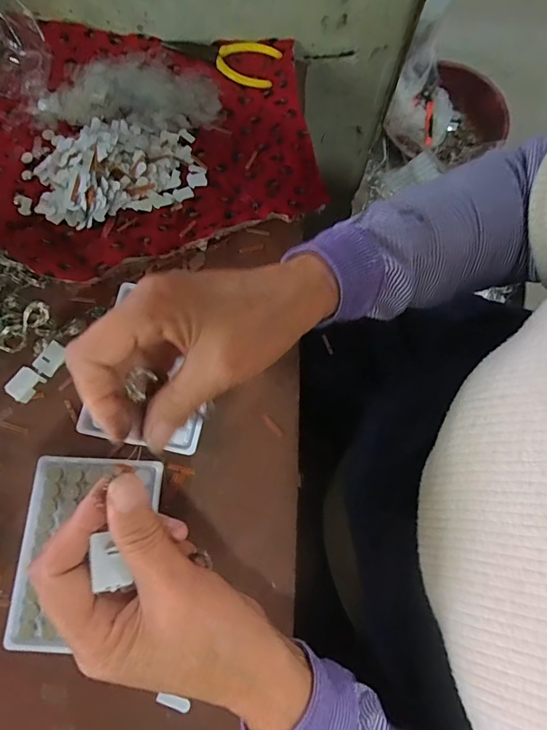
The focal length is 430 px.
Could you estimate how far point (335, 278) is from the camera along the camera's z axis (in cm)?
24.4

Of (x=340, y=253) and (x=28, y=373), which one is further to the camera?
(x=28, y=373)

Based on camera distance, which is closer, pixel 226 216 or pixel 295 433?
pixel 295 433

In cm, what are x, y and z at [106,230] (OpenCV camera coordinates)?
(-15.1, -12.1, 38.8)

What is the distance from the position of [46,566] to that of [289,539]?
184 millimetres

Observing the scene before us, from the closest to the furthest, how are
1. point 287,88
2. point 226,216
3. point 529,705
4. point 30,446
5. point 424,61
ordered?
1. point 529,705
2. point 30,446
3. point 226,216
4. point 287,88
5. point 424,61

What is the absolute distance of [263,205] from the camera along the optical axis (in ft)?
1.315

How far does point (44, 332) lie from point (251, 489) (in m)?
0.217

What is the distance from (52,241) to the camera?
1.233ft

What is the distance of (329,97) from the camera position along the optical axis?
1.714ft

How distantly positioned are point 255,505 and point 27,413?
201 millimetres

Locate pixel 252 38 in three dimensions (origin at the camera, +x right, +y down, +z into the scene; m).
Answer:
(-0.022, -0.343, 0.453)

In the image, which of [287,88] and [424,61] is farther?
[424,61]

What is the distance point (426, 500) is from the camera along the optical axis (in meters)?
0.284

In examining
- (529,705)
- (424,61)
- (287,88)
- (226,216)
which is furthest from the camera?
(424,61)

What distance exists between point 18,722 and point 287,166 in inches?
19.12

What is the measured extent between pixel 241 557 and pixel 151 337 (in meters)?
0.199

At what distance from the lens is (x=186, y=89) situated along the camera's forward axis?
427mm

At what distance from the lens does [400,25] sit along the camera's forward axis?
43.9 centimetres

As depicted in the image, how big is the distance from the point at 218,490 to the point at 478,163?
31.1cm

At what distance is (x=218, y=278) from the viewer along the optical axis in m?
0.224

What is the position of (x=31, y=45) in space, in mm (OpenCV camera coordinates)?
(-239, -315, 425)

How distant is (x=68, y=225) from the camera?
38.8cm
